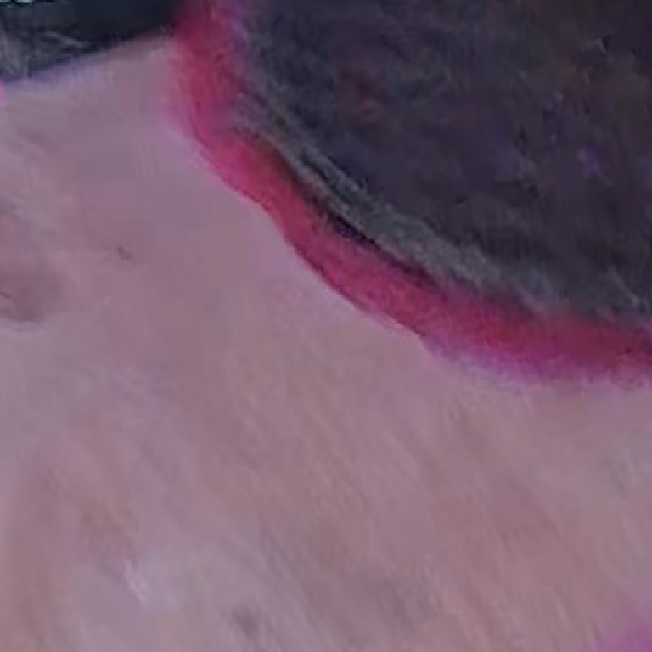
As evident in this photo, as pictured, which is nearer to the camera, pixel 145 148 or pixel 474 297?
pixel 474 297

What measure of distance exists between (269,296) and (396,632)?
0.182 meters

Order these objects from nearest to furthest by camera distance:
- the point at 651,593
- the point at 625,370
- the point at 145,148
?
the point at 651,593, the point at 625,370, the point at 145,148

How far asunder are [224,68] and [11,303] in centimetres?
19.3

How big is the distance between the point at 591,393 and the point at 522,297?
60 millimetres

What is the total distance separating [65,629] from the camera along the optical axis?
0.478 meters

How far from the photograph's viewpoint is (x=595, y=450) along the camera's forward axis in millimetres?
537

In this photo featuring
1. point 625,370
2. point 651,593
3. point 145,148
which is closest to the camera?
point 651,593

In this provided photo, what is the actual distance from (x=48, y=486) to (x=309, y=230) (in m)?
0.184

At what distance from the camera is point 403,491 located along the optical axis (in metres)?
0.532

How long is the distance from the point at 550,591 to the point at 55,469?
0.755 ft

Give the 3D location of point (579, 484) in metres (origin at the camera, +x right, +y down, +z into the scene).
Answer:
(0.117, 0.073, 0.528)

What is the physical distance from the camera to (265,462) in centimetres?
53.3

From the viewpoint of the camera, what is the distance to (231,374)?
555 mm

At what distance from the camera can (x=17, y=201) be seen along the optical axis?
61.4 centimetres

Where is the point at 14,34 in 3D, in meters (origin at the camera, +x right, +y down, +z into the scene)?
(-0.230, -0.215, 0.836)

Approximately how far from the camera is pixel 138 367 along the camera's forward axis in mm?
559

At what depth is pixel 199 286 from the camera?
1.931 feet

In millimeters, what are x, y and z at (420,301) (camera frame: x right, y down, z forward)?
(47, -12, 575)

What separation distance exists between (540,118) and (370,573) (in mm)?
267

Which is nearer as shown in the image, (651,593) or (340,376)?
(651,593)

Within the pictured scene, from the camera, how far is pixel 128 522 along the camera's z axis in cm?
51.3
